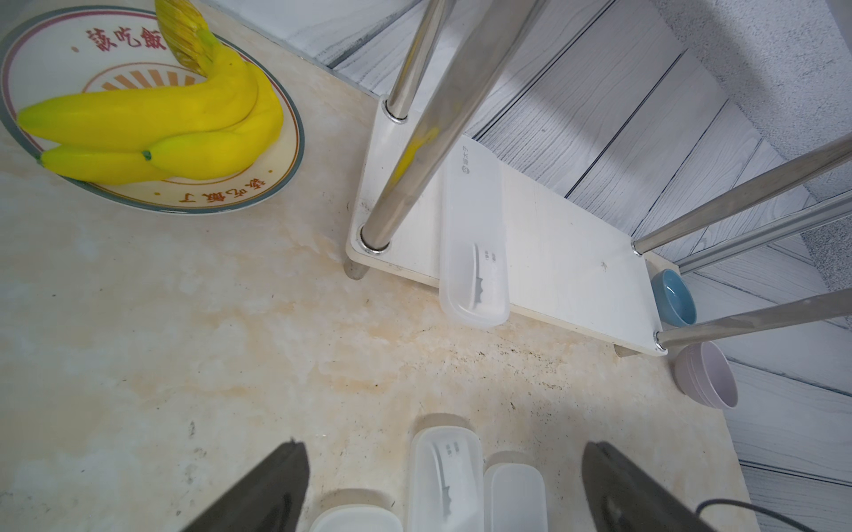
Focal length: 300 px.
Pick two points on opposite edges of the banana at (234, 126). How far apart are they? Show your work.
Physical span ≈ 11.5 cm
Edges: (177, 175), (275, 92)
Span in the image = √((275 - 177)² + (175 - 92)²) = 128 px
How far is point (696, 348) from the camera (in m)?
0.531
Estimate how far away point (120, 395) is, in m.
0.200
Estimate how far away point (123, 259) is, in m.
0.223
